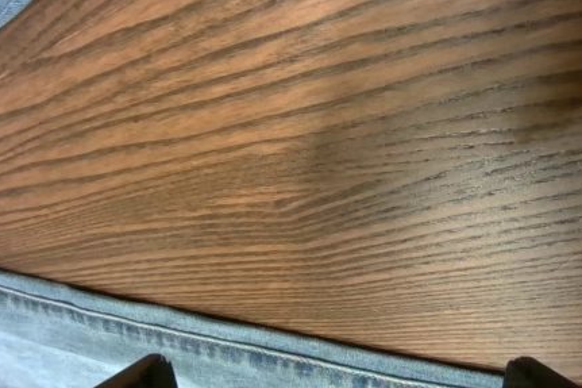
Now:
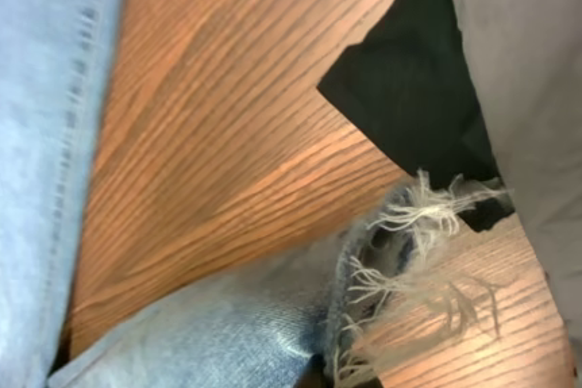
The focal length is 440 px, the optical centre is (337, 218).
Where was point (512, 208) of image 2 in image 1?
out of view
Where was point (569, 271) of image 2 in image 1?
out of view
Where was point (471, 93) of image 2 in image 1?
out of view
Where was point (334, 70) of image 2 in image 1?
out of view
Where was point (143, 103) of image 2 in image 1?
out of view
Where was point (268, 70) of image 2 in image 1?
out of view
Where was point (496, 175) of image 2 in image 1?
out of view
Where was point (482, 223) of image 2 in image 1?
out of view
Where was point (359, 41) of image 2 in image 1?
out of view
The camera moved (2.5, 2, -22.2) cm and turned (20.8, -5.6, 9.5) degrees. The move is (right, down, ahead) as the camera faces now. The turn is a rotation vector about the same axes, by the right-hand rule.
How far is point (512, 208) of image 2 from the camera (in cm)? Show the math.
Match in image 1: out of view, so can't triangulate
Depth by eye ≈ 29.5 cm
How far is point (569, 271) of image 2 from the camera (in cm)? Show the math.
Match in image 1: out of view, so can't triangulate
Depth by eye ≈ 28.8 cm
